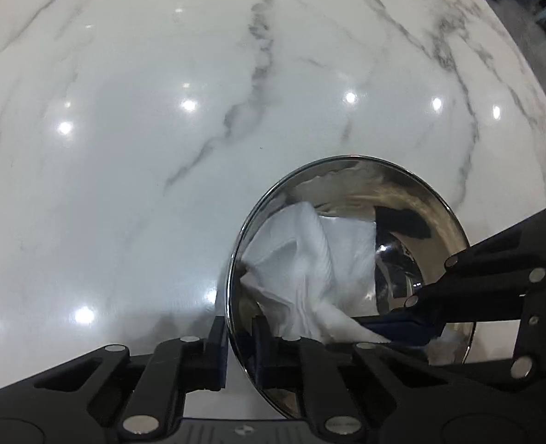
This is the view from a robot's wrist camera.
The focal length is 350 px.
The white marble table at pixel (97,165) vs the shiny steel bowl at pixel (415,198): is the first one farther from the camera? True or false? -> true
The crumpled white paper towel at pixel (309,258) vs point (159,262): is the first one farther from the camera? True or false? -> false
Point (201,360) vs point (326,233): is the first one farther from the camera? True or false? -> false
